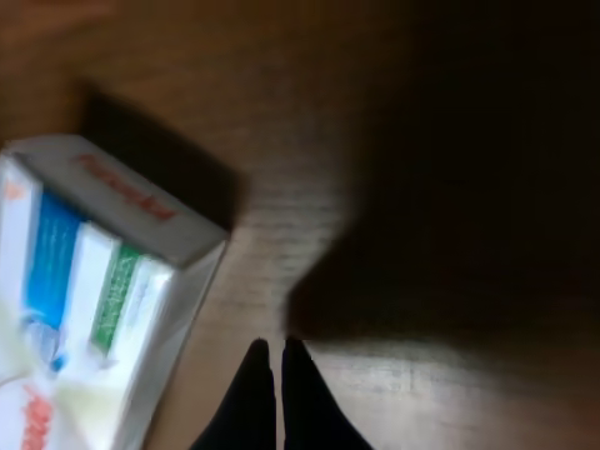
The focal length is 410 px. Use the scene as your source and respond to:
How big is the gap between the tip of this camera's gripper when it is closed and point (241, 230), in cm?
3.4

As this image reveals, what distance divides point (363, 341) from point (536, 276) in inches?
1.47

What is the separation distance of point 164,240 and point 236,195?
0.021m

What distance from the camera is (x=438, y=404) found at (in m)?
0.092

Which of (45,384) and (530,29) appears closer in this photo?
(530,29)

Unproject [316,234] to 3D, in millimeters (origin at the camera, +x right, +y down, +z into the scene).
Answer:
(3, 2, 89)

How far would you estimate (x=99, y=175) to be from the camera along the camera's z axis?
88mm

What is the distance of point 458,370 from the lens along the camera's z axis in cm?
8.8

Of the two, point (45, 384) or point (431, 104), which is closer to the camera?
point (431, 104)

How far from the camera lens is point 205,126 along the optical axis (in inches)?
3.53

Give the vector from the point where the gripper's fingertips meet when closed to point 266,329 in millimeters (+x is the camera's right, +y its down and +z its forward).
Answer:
(-1, -8, 7)

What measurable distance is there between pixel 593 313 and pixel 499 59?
4.8cm

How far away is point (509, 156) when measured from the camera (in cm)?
7.3

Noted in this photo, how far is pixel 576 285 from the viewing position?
7.6cm

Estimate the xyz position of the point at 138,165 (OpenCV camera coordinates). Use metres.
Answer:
(-0.041, -0.015, 0.099)

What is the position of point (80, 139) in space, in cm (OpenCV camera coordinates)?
(-5.7, -2.2, 10.0)

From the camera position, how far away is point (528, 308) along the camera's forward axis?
0.262ft

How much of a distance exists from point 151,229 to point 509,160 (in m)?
0.068

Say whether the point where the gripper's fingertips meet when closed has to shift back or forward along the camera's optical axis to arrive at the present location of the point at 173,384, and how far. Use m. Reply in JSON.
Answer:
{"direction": "forward", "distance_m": 0.025}

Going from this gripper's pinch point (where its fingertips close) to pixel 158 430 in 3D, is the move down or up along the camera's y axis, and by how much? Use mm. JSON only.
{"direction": "down", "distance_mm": 33}

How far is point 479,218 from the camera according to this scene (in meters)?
0.078

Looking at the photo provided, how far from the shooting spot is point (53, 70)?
0.098 meters
